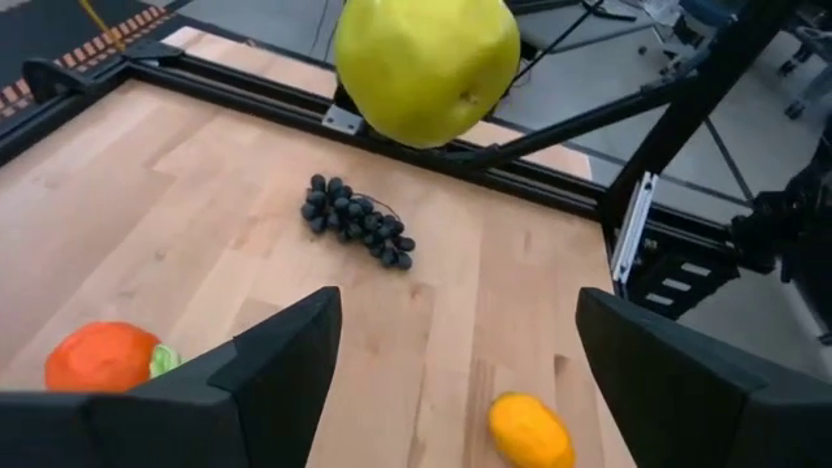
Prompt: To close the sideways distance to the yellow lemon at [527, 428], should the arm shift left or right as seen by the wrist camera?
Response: right

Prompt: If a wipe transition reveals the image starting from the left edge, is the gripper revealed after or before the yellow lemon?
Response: before

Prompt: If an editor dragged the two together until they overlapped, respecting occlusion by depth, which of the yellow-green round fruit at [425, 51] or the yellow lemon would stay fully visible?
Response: the yellow-green round fruit

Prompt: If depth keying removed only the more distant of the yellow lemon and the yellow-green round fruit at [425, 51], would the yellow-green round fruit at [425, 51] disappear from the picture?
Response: no

